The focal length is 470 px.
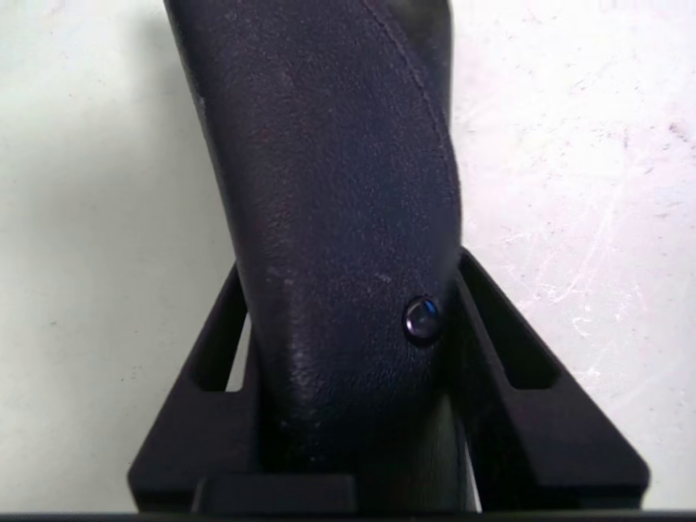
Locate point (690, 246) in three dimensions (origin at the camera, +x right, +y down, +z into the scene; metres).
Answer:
(0.095, -0.004, 0.135)

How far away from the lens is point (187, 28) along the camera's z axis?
0.095 meters

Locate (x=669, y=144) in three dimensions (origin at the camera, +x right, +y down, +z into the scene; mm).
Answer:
(90, -33, 137)

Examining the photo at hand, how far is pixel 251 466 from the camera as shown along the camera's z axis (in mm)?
75

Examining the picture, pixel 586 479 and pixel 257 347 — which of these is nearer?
pixel 586 479

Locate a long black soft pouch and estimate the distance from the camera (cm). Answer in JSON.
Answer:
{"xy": [329, 182], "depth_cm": 9.7}

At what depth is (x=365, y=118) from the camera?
9.9cm

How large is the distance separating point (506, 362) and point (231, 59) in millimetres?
85

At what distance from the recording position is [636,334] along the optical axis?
0.440 feet

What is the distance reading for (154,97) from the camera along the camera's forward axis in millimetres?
139

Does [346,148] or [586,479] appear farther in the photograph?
[346,148]

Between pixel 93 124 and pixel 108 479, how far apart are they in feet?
0.355

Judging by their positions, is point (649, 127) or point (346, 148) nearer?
point (346, 148)

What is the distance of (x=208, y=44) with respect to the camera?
9.5 centimetres

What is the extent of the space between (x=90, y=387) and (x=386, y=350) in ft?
0.309

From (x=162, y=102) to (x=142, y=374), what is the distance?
0.083m

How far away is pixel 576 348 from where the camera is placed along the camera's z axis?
134 millimetres

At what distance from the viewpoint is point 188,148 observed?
13.8cm
